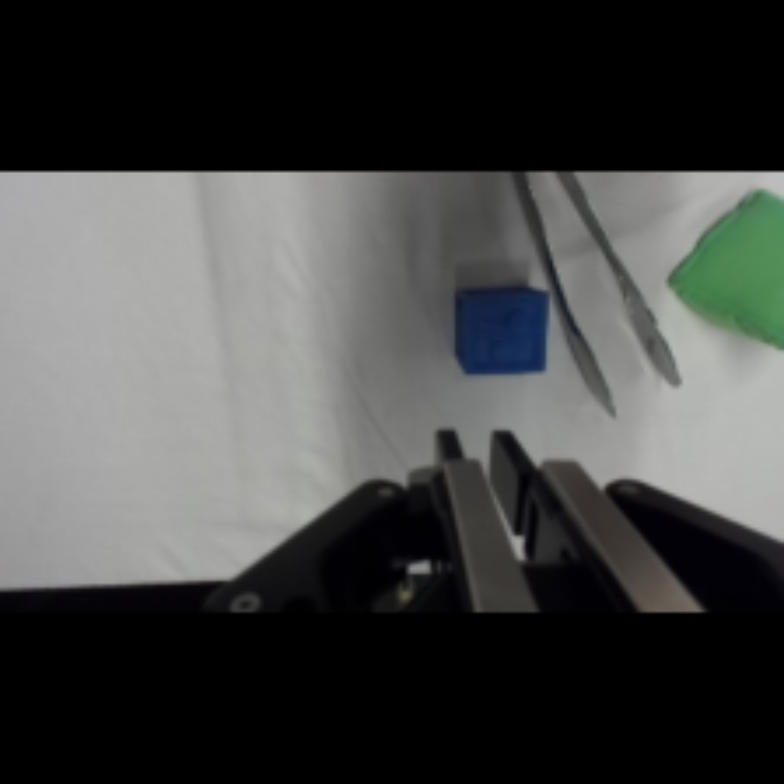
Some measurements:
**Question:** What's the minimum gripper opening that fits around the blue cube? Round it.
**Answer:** approx. 6 cm

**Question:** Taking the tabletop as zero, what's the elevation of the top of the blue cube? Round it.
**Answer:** approx. 5 cm

